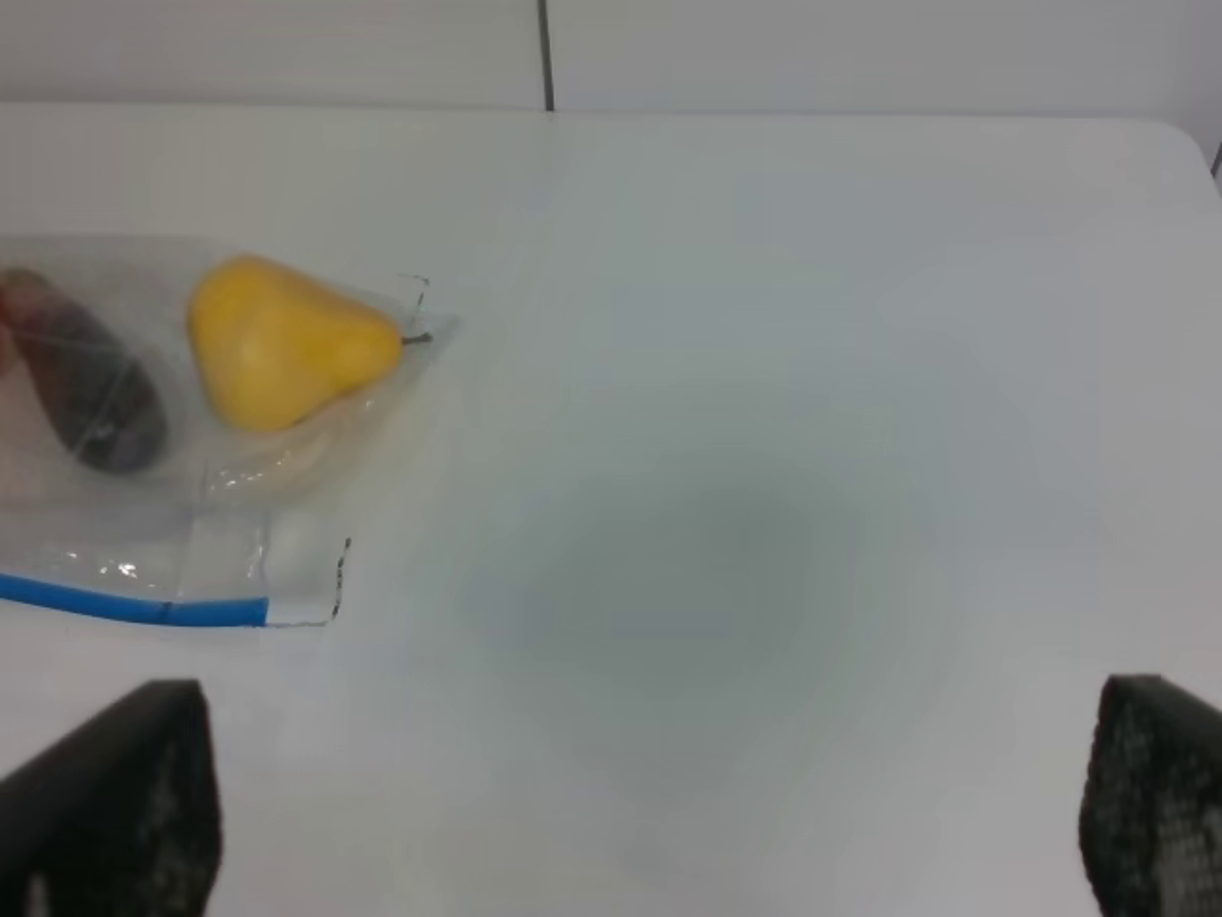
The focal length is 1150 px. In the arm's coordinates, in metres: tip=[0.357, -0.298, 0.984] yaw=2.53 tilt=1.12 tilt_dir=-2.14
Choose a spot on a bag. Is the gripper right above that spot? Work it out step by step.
Bag: pixel (289, 344)
Going straight down, the gripper lands: below the image
Error right in the image ~ -0.160 m
Error up in the image ~ 0.313 m
Image right, in the arm's axes = (cos(yaw), sin(yaw)) = (cos(2.53), sin(2.53)) = (-0.819, 0.574)
Image up, in the arm's axes = (-sin(yaw), cos(yaw)) = (-0.574, -0.819)
Move = error right * image right + error up * image up = -0.160 * (-0.819, 0.574) + 0.313 * (-0.574, -0.819) = (-0.049, -0.348) m
New position = tip + move = (0.357, -0.298) + (-0.049, -0.348) = (0.308, -0.646) m
Length of the move = sqrt((-0.049)**2 + (-0.348)**2) = 0.351 m
Lined up (within 0.02 m)? 0.351 >= 0.02, so no
